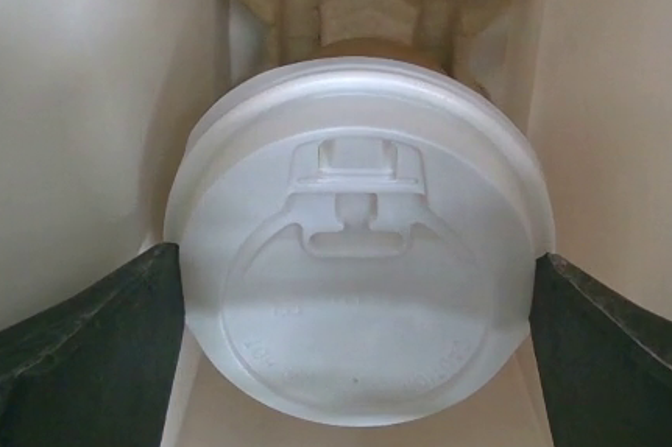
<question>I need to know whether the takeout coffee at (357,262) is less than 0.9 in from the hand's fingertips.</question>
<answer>yes</answer>
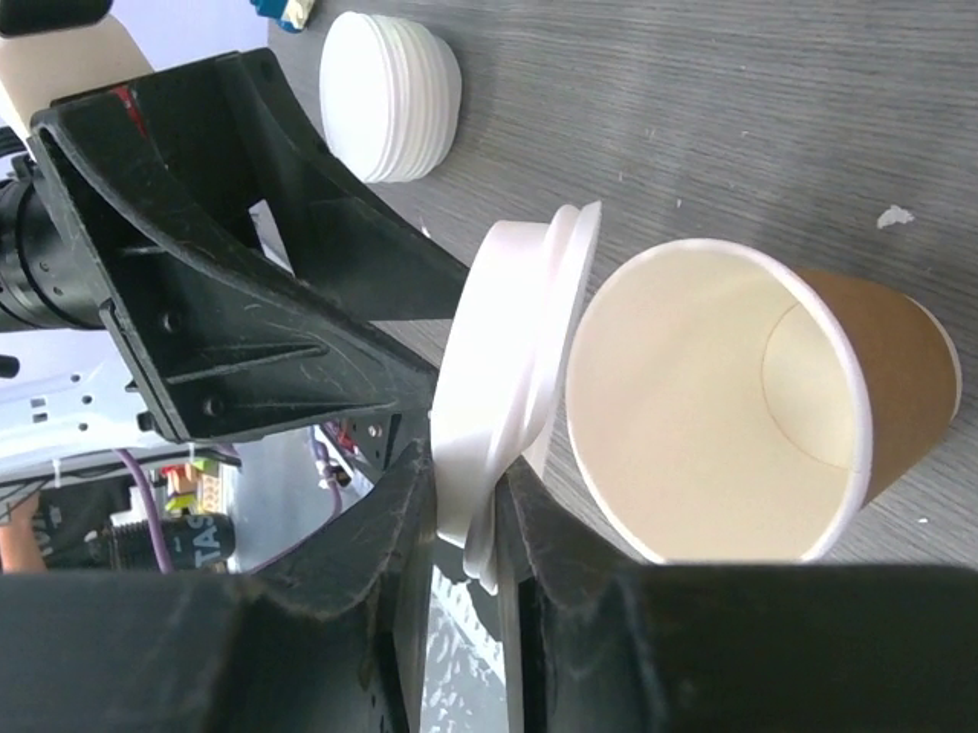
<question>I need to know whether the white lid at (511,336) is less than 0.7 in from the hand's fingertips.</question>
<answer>no</answer>
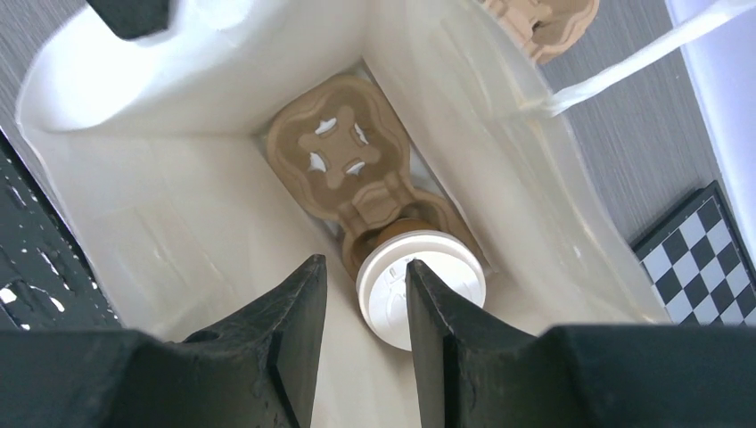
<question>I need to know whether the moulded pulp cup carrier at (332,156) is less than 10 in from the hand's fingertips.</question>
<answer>yes</answer>
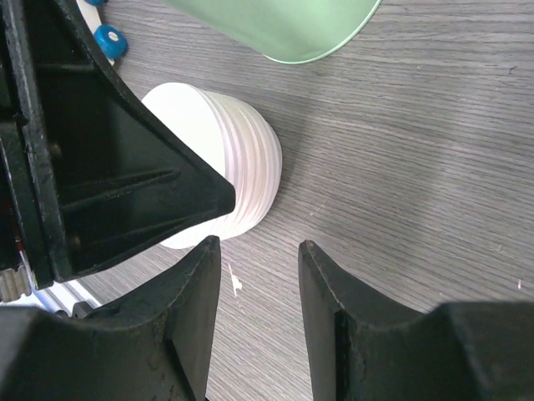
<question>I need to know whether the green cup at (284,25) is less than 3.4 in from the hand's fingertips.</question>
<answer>no</answer>
